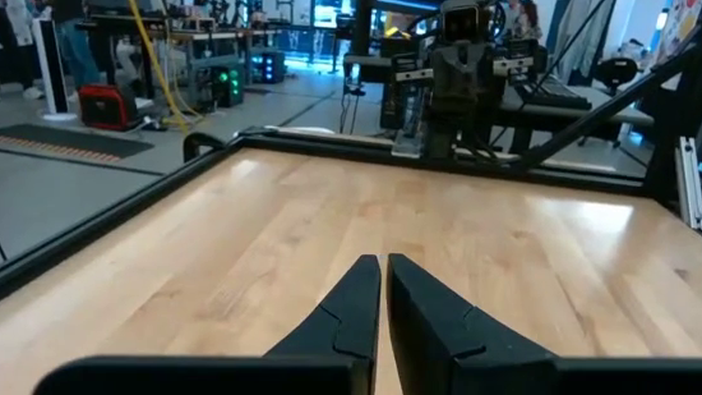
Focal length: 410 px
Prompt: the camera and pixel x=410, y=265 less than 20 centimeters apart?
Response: Yes.

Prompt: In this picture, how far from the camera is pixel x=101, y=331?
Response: That's 29.9 centimeters.

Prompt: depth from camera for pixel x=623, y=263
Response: It's roughly 45.3 centimeters from the lens.

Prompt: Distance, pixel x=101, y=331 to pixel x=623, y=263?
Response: Just about 50.9 centimeters.

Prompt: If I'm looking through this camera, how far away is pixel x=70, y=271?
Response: I'd estimate 36.3 centimeters.

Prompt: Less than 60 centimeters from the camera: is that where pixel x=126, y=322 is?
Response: Yes.

